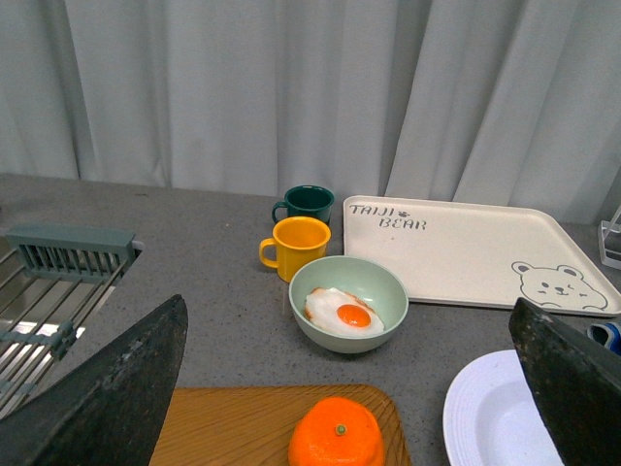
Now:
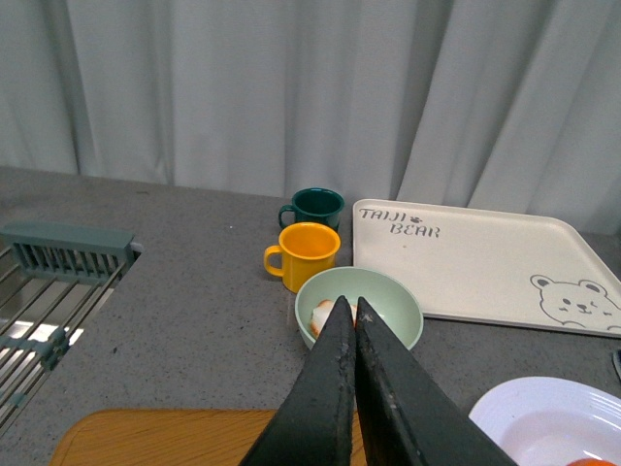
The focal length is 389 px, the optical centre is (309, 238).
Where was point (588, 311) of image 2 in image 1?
[565, 293]
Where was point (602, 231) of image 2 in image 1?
[580, 220]
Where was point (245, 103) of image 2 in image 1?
[237, 107]
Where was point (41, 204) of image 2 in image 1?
[44, 207]
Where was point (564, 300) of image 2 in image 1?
[542, 284]
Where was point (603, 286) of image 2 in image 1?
[579, 271]
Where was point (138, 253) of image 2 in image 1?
[139, 251]
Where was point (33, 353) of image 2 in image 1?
[41, 347]
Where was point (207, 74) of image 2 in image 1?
[201, 80]
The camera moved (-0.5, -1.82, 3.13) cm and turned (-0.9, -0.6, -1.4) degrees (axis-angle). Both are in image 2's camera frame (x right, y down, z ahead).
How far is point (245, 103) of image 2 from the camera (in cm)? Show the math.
Match in image 1: (237, 107)
Lens distortion: small
With the camera's turn undone = (237, 107) rotated by (0.9, 0.6, 1.4) degrees = (244, 99)
Shift in y = 99 − 103 = -4 px, too small to triangulate
Estimated depth ≈ 62.5 cm
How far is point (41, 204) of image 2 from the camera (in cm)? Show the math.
Match in image 1: (44, 207)
Lens distortion: small
With the camera's turn undone = (44, 207) rotated by (0.9, 0.6, 1.4) degrees = (50, 195)
Shift in x = 50 − 41 = 9 px, too small to triangulate
Estimated depth ≈ 66.2 cm
